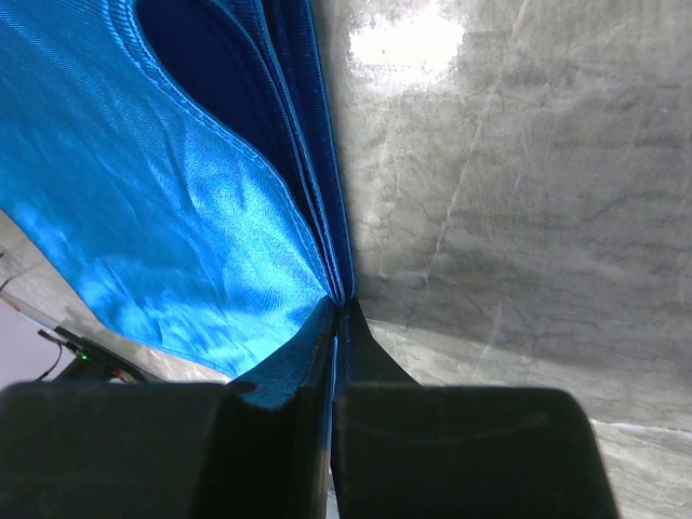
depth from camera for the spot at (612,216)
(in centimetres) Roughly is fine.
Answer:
8 centimetres.
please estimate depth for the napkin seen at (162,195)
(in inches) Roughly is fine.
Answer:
6 inches.
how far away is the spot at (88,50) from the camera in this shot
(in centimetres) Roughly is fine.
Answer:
12 centimetres.
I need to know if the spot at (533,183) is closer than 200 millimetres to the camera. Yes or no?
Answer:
Yes.
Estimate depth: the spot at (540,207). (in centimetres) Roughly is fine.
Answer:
8 centimetres.
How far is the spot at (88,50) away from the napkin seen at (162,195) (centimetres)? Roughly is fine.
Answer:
5 centimetres.
